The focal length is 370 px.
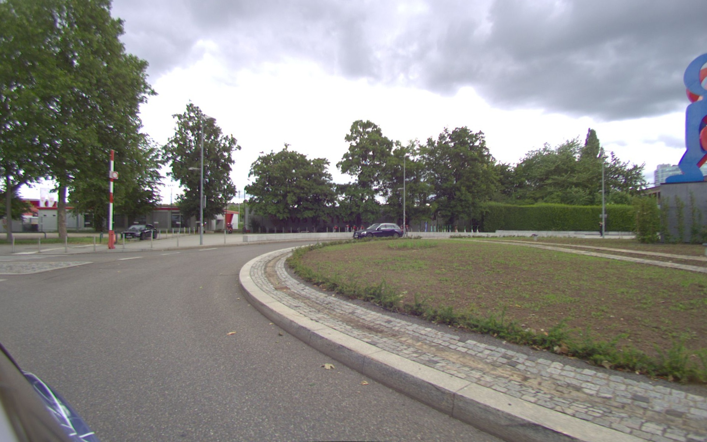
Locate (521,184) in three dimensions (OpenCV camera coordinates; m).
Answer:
(28.68, -5.70, 60.54)

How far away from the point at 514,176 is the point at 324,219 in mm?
36522

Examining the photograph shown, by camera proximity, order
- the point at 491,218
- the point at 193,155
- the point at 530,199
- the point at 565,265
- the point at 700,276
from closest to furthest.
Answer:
the point at 700,276
the point at 565,265
the point at 193,155
the point at 491,218
the point at 530,199

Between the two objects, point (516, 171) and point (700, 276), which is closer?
point (700, 276)

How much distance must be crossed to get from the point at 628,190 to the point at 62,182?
6813 centimetres

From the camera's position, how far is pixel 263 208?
4638 centimetres

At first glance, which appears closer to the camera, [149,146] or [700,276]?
[700,276]

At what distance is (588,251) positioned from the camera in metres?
11.7

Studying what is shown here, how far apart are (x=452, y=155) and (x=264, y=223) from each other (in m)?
27.5

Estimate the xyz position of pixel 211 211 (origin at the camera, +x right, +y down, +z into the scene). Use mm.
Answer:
(-18371, -1049, 49304)

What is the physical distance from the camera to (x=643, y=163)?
182 feet

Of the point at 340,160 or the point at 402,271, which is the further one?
the point at 340,160

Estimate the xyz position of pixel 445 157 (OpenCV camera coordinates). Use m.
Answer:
(12.75, -7.88, 48.18)

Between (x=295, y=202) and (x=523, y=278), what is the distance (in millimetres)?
40120

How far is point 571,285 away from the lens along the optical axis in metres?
6.43

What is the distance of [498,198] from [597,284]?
54.8 metres

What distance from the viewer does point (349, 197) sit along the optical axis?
49.5 m

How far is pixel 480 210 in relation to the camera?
4793 centimetres

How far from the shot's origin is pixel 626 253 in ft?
36.7

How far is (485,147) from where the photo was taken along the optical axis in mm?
50638

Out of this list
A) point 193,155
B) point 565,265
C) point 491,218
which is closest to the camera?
point 565,265

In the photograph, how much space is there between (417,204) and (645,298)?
45.4 meters

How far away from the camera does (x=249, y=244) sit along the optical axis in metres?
27.5
